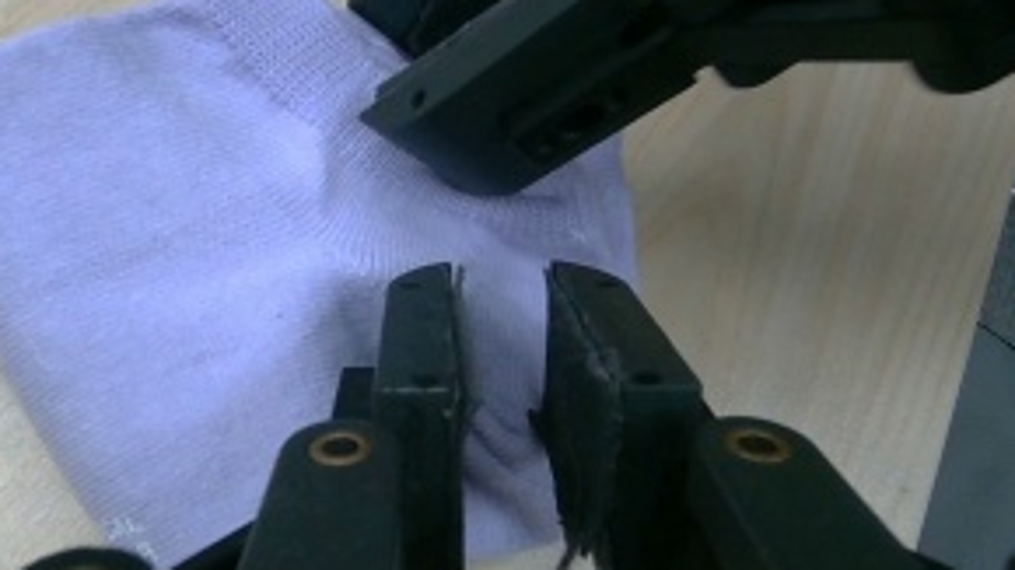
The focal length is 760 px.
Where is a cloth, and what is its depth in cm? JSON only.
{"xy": [176, 222], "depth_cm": 9.5}
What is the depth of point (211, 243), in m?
0.09
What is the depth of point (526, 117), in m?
0.09
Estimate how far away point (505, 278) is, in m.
0.10
